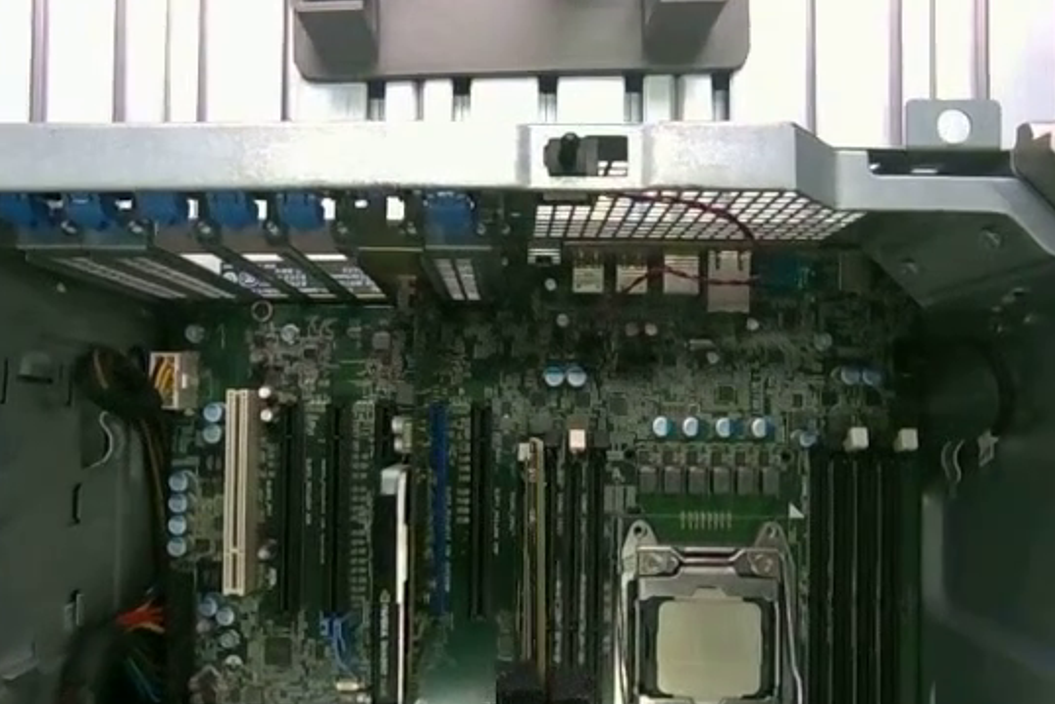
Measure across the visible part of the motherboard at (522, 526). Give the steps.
Physical size: about 31.7 cm
Edge pixels: (169, 544), (915, 507)
Size in pixels = sqrt((915 - 169)^2 + (544 - 507)^2) = 747 px
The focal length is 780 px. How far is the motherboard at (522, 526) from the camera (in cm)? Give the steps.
Depth = focal length * physical size / size in pixels = 780 * 31.7 / 747 = 33.1 cm
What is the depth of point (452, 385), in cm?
33.6
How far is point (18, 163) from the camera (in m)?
0.19
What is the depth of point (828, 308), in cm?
33.3
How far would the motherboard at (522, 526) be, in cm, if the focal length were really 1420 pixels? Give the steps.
Depth = focal length * physical size / size in pixels = 1420 * 31.7 / 747 = 60.3 cm
